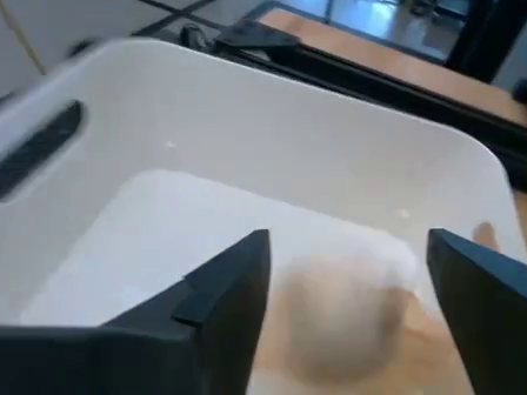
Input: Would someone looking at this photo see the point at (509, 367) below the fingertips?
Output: yes
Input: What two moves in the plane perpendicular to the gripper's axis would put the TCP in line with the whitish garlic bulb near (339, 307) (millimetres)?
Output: right: 2, down: 64
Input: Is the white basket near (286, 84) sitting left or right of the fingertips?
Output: left
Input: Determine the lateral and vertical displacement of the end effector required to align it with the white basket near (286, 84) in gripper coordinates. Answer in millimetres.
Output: left: 24, up: 38
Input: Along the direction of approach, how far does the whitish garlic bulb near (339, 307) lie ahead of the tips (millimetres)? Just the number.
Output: 60
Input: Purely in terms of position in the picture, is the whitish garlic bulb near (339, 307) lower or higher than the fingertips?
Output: lower
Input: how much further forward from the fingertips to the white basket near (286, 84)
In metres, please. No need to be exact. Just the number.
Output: 0.10
